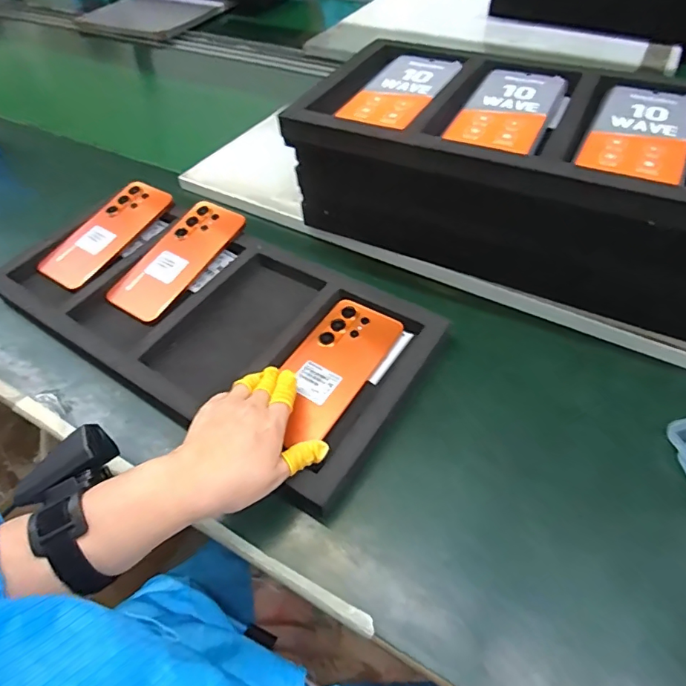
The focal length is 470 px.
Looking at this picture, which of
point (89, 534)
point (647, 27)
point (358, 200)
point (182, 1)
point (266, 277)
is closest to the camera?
point (89, 534)

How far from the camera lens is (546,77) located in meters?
0.475

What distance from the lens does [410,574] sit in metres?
0.373

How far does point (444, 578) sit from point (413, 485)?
76mm

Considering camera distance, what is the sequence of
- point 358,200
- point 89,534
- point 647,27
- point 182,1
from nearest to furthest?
point 89,534
point 358,200
point 647,27
point 182,1

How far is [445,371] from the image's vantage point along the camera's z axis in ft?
1.502

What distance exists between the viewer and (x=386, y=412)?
15.92 inches

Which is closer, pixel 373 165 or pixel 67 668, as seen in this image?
pixel 67 668

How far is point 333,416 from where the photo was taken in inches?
16.40

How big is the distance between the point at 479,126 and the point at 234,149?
0.456m

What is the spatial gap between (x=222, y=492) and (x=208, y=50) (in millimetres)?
1118

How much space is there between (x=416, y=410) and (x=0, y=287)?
0.485 metres

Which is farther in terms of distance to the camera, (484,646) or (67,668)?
(484,646)

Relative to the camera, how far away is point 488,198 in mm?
397

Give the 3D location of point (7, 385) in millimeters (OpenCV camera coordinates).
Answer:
(-344, 44, 485)

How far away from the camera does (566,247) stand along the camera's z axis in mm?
408

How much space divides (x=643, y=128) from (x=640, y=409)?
243 millimetres

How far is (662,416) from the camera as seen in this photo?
16.26 inches

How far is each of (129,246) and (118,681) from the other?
1.586 ft

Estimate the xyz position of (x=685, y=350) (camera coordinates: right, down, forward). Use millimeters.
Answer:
(316, 7, 437)

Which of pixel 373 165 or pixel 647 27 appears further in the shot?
pixel 647 27

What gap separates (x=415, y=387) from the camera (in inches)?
17.92

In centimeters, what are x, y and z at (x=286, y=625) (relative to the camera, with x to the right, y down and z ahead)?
(-6.6, 33.5, 56.0)
